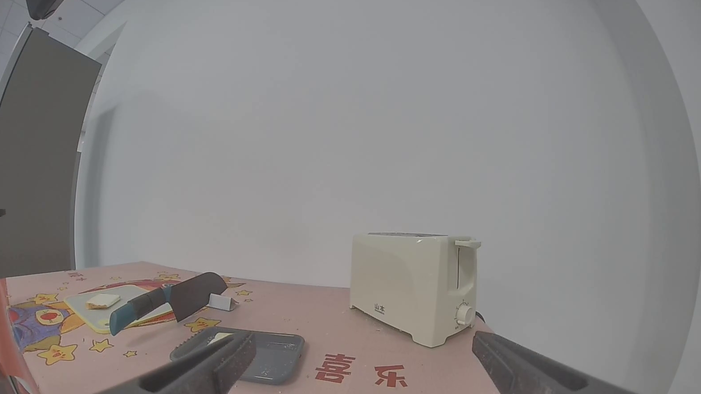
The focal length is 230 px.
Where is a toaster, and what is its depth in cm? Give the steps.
Location: (412, 281)
Endpoints: (410, 334), (417, 233)
Size in the image = sqrt((417 - 410)^2 + (334 - 233)^2) = 101 px
Physical size: about 15.7 cm
Depth = focal length * physical size / size in the image = 230 * 15.7 / 101 = 35.8 cm
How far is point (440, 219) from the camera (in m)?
0.629
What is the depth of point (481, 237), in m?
0.615
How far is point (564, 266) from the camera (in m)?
0.588
